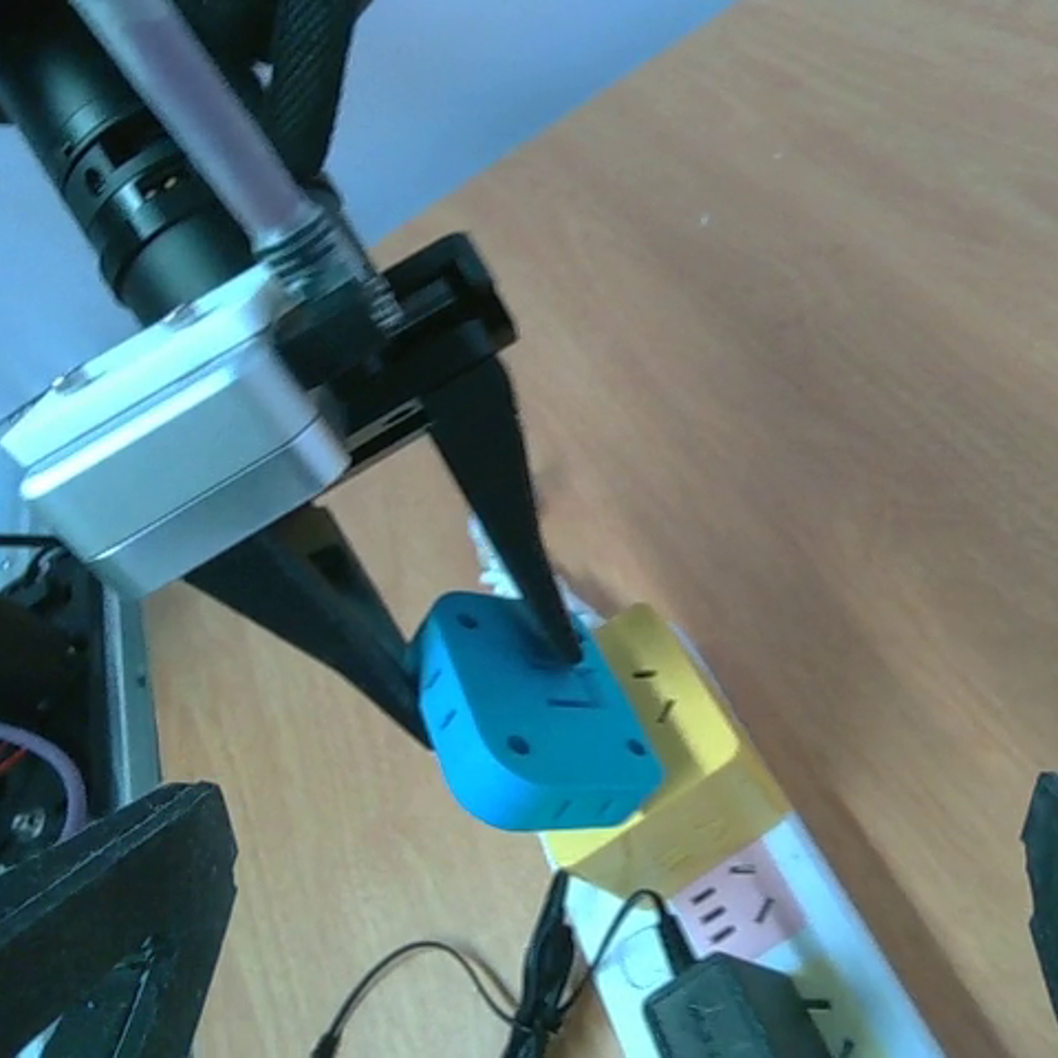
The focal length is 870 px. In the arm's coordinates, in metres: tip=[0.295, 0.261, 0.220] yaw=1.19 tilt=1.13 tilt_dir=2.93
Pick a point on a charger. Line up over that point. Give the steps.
Charger: at (726, 1008)
Spot straight below the gripper: (845, 1039)
Offset right in the picture ≈ -0.021 m
Offset up in the picture ≈ 0.001 m
Picture right, in the arm's axes = (cos(yaw), sin(yaw)) = (cos(1.19), sin(1.19)) = (0.372, 0.928)
Picture up, in the arm's axes = (-sin(yaw), cos(yaw)) = (-0.928, 0.372)
Move = offset right · picture right + offset up · picture up = -0.021 · (0.372, 0.928) + 0.001 · (-0.928, 0.372) = (-0.009, -0.019) m
New position = tip + move = (0.295, 0.261) + (-0.009, -0.019) = (0.286, 0.242) m
Length of the move = √((-0.009)² + (-0.019)²) = 0.021 m
Already lined up (within 0.02 m)? 0.021 ≥ 0.02, so no
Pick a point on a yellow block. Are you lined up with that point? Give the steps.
Yellow block: at (717, 803)
Spot straight below the gripper: (845, 1039)
Offset right in the picture ≈ -0.023 m
Offset up in the picture ≈ 0.055 m
Picture right, in the arm's axes = (cos(yaw), sin(yaw)) = (cos(1.19), sin(1.19)) = (0.372, 0.928)
Picture up, in the arm's axes = (-sin(yaw), cos(yaw)) = (-0.928, 0.372)
Move = offset right · picture right + offset up · picture up = -0.023 · (0.372, 0.928) + 0.055 · (-0.928, 0.372) = (-0.060, -0.001) m
New position = tip + move = (0.295, 0.261) + (-0.060, -0.001) = (0.235, 0.260) m
Length of the move = √((-0.060)² + (-0.001)²) = 0.060 m
Lined up (within 0.02 m)? 0.060 ≥ 0.02, so no
